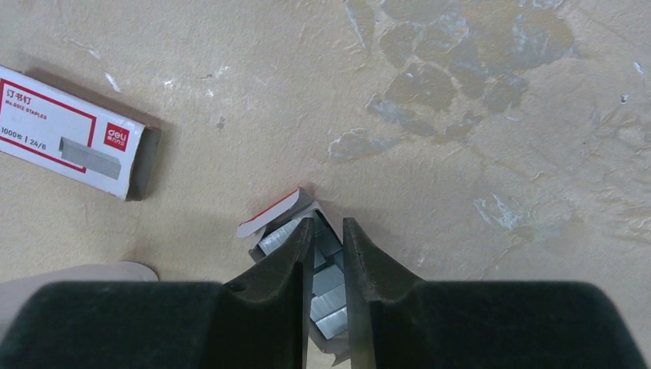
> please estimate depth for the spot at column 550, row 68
14.4 cm
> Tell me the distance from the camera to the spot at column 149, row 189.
16.5 cm
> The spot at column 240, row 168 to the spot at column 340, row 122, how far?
5.3 cm
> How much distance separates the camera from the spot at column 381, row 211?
16.3 cm
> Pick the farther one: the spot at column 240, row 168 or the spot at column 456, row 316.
the spot at column 240, row 168
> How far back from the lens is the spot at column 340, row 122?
15.3 cm
